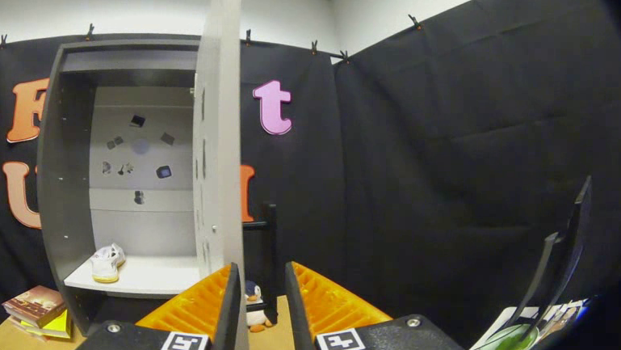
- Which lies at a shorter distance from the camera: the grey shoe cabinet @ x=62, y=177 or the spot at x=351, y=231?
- the grey shoe cabinet @ x=62, y=177
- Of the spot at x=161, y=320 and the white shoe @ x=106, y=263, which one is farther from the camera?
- the white shoe @ x=106, y=263
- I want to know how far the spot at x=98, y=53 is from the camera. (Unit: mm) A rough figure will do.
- 425 mm
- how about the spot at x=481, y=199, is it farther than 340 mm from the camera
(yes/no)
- yes
